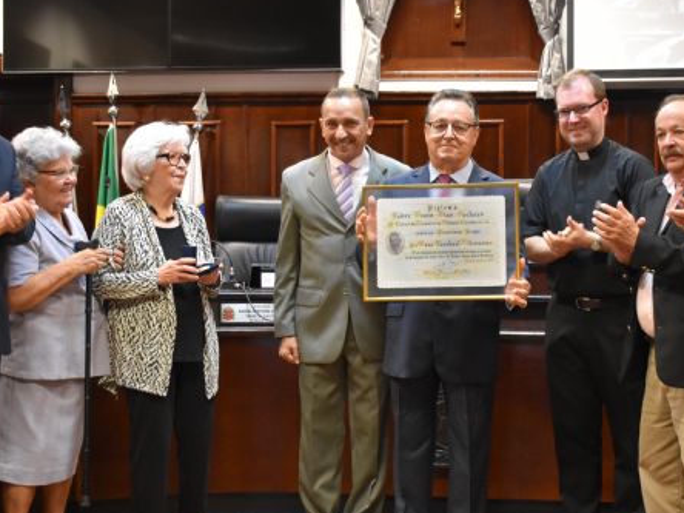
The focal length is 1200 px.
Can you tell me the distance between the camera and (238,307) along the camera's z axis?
4876 mm

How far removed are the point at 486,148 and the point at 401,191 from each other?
4.93m

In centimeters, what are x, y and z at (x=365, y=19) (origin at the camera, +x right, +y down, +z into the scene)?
(17, -165, 838)

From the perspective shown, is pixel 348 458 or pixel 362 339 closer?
pixel 362 339

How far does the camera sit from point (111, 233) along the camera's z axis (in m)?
3.87

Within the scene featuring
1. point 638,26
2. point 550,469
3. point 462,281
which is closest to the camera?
point 462,281

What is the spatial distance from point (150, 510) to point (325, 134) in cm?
135

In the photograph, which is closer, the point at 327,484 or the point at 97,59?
the point at 327,484

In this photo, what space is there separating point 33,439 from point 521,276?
1.61m

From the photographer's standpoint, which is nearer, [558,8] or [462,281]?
[462,281]

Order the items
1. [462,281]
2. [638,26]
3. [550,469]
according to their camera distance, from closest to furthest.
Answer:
[462,281], [550,469], [638,26]

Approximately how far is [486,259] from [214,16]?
17.5ft

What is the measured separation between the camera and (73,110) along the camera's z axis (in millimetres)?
8756

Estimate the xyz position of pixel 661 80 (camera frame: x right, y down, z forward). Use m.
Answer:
(2.18, -1.20, 8.11)

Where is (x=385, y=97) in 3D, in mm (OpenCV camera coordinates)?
(311, -1117, 8473)

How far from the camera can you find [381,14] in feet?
27.4

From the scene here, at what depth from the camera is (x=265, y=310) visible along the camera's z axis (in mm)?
4866

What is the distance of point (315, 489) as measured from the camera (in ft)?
13.1

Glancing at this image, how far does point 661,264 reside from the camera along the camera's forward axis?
123 inches

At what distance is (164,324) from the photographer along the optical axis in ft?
12.6

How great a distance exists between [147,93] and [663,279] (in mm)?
6092

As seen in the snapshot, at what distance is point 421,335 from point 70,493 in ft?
5.64

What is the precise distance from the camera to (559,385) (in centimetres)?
373
